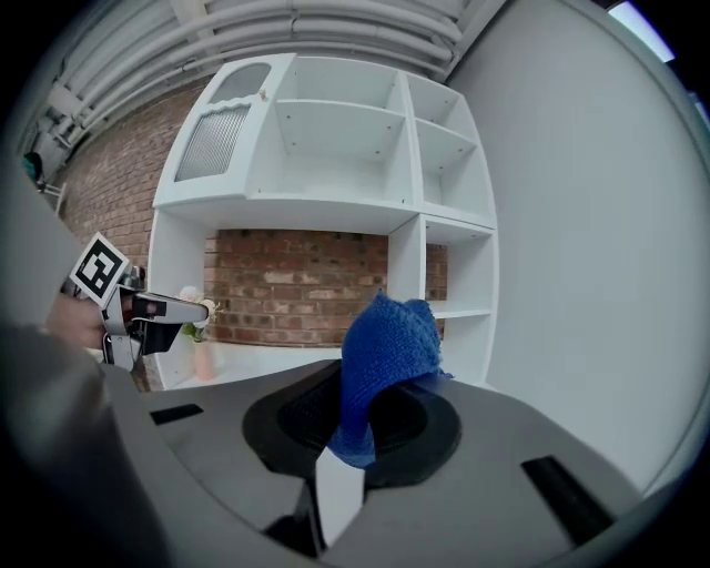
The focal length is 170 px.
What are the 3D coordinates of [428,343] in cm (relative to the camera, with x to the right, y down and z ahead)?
(3.5, 3.0, 7.5)

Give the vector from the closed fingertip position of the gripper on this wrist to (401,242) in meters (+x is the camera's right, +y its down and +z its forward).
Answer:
(0.145, -0.169, 0.390)

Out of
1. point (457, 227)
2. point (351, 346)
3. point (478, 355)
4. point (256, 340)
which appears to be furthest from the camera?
point (256, 340)

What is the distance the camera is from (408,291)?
445 mm

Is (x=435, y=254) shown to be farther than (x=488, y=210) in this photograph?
Yes

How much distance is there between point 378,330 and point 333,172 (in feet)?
2.228

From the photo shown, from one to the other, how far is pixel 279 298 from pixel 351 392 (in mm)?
628

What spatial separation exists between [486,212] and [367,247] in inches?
17.84

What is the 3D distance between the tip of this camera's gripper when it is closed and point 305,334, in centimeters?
59.6

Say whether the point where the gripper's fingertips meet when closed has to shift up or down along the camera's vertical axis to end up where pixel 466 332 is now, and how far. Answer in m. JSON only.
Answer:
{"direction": "down", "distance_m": 0.132}

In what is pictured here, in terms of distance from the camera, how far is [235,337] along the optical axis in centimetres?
59.6

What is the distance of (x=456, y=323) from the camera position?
1.890 ft

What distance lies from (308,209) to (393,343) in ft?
1.323

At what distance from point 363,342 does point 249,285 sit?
67.7 centimetres

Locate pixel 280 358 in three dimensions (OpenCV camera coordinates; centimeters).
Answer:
(-27.4, 28.5, 55.2)

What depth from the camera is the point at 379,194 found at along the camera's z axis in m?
0.611

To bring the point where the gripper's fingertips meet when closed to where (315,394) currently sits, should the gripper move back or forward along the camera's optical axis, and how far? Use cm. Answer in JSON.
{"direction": "back", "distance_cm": 3.7}

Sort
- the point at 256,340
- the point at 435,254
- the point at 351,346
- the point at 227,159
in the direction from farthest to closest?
the point at 435,254
the point at 256,340
the point at 227,159
the point at 351,346

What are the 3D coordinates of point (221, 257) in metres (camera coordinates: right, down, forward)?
(-0.552, -0.093, 0.584)

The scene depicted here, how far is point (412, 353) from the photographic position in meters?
0.072

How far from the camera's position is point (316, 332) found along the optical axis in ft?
2.144

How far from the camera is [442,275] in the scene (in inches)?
28.32

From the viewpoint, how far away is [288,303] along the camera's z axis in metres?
0.635

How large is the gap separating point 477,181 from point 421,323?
65.6cm

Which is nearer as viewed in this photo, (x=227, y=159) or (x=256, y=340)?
(x=227, y=159)

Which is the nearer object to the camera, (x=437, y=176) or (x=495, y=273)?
(x=495, y=273)

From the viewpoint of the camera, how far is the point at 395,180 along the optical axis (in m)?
0.480
